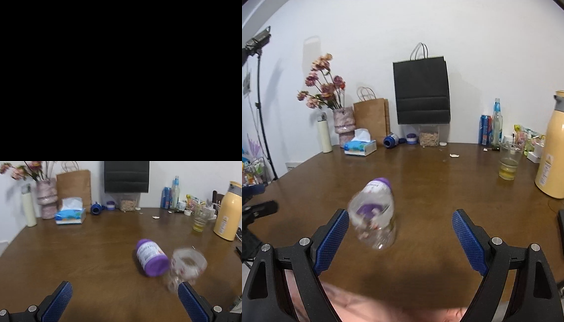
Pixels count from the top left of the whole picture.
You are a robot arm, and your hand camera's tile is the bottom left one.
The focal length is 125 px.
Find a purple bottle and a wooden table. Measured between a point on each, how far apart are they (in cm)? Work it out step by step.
Purple bottle: at (150, 259), depth: about 26.6 cm
Wooden table: at (89, 258), depth: about 34.8 cm
Offset across the image: about 15.8 cm
Depth offset = 34.8 - 26.6 = 8.2 cm
Straight-line distance = sqrt(offset across the image^2 + depth offset^2) = sqrt(15.8^2 + 8.2^2) = 17.8 cm
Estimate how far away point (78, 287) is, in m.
0.258
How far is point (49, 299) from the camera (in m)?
0.073
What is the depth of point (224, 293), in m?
0.233
